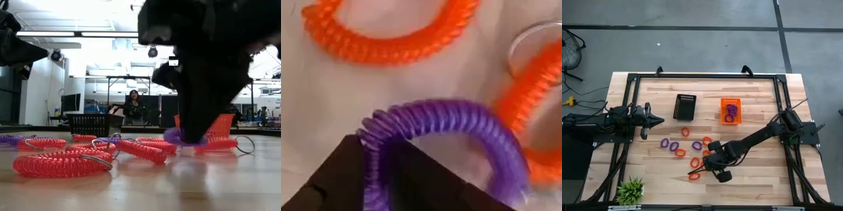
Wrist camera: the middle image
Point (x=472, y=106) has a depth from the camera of 114 mm.
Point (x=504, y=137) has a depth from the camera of 117 mm.
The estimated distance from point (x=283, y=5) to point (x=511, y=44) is 78 mm.
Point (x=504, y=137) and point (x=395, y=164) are 41 mm apart.
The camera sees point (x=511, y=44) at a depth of 133 mm.
